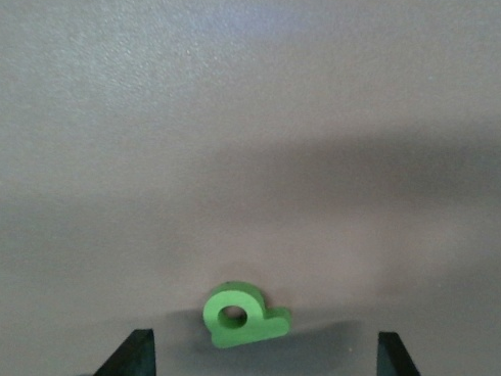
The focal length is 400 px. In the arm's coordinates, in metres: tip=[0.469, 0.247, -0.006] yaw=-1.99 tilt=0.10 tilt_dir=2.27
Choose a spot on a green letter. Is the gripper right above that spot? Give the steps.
Green letter: at (239, 315)
Spot straight below the gripper: (270, 338)
Gap right in the image: about -0.012 m
Gap up in the image: about 0.011 m
Image right, in the arm's axes = (cos(yaw), sin(yaw)) = (cos(-1.99), sin(-1.99)) = (-0.407, -0.913)
Image up, in the arm's axes = (-sin(yaw), cos(yaw)) = (0.913, -0.407)
Move = gap right * image right + gap up * image up = -0.012 * (-0.407, -0.913) + 0.011 * (0.913, -0.407) = (0.015, 0.006) m
Goal = tip + move = (0.469, 0.247) + (0.015, 0.006) = (0.484, 0.253) m
Distance to move = sqrt(0.015^2 + 0.006^2) = 0.016 m
Lined up (within 0.02 m)? 0.016 < 0.02, so yes
